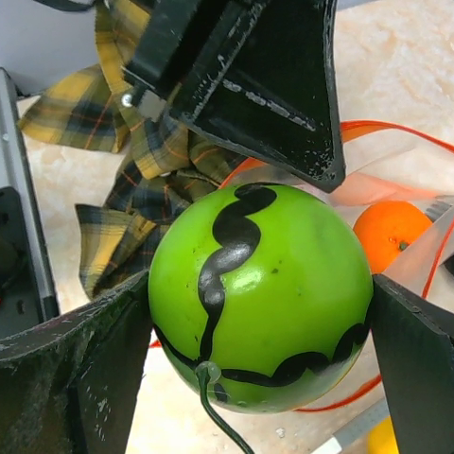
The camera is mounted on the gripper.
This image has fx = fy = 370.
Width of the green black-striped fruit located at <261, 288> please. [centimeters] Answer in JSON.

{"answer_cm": 7.3}

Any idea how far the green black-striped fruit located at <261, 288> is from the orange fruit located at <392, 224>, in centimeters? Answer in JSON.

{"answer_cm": 24.1}

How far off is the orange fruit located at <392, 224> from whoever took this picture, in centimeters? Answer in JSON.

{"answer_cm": 32.0}

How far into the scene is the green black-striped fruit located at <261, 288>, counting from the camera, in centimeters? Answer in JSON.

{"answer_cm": 10.4}

